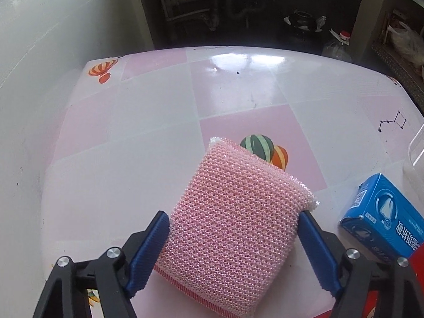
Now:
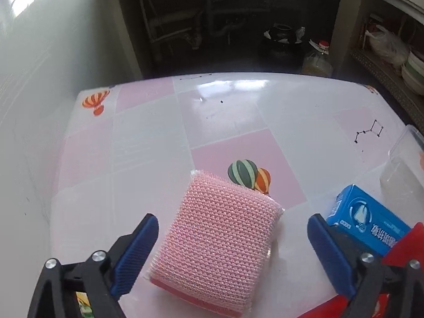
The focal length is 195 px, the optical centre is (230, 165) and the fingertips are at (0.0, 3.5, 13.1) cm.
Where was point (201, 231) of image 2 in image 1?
[210, 218]
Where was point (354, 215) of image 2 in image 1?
[380, 208]
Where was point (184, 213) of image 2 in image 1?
[193, 191]
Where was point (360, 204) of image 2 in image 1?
[387, 196]
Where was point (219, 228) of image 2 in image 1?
[233, 217]
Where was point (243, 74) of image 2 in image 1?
[261, 49]
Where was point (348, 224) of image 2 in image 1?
[374, 219]
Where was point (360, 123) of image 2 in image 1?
[383, 112]
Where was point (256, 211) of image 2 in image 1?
[280, 195]
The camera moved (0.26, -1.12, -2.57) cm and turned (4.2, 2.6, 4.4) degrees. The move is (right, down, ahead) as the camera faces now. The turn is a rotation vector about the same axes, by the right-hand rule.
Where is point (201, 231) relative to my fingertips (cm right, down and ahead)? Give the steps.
Same point in image 1: (210, 218)
Lens distortion: small
Without the rotation = (210, 218) rotated by (-4.2, -2.6, -4.4) degrees = (205, 236)
Shift in y = 236 - 231 = 5 px, too small to triangulate
Depth by eye ~ 13.6 cm
Right of the camera ~ -2.1 cm
Down from the camera ~ 4.9 cm
Offset = (right, down, depth) - fingertips = (-2.1, 4.9, 13.6) - (0.0, 3.5, 13.1) = (-2.1, 1.4, 0.5) cm
Would the fingertips close on that exact spot? maybe
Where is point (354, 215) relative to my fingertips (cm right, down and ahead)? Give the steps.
Same point in image 1: (380, 208)
Lens distortion: too large to triangulate
Depth by eye ~ 14.0 cm
Right of the camera ~ 10.8 cm
Down from the camera ~ 4.3 cm
Offset = (right, down, depth) - fingertips = (10.8, 4.3, 14.0) - (0.0, 3.5, 13.1) = (10.8, 0.8, 0.9) cm
Would the fingertips close on that exact spot? no
